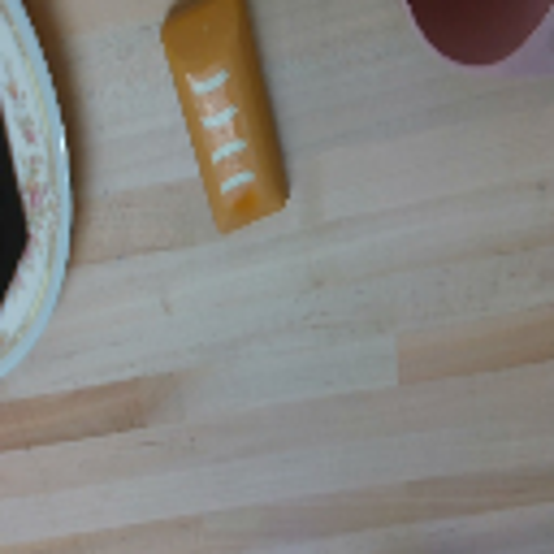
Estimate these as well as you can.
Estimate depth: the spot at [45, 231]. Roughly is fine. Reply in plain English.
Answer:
The estimated depth of the spot at [45, 231] from the camera is 12 inches.
